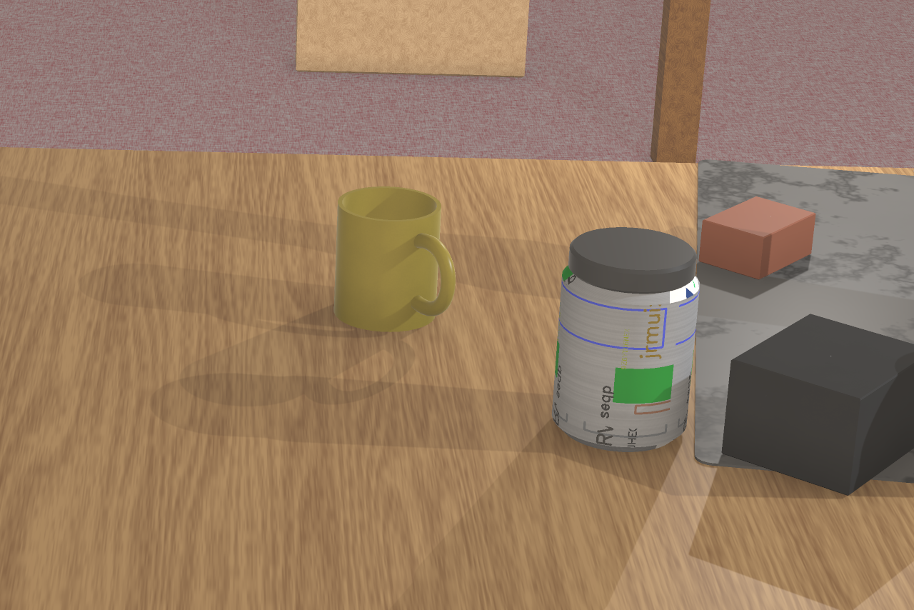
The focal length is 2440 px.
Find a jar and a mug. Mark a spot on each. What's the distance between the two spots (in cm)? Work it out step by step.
Jar: at (625, 339), depth: about 143.9 cm
Mug: at (390, 260), depth: about 160.9 cm
Offset across the image: about 15.2 cm
Depth offset = 160.9 - 143.9 = 17.0 cm
Total distance = sqrt(offset across the image^2 + depth offset^2) = sqrt(15.2^2 + 17.0^2) = 22.8 cm
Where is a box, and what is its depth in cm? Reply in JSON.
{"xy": [822, 403], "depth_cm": 142.1}
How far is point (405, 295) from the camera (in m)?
1.621
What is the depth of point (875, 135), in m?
4.195
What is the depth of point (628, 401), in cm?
145.4
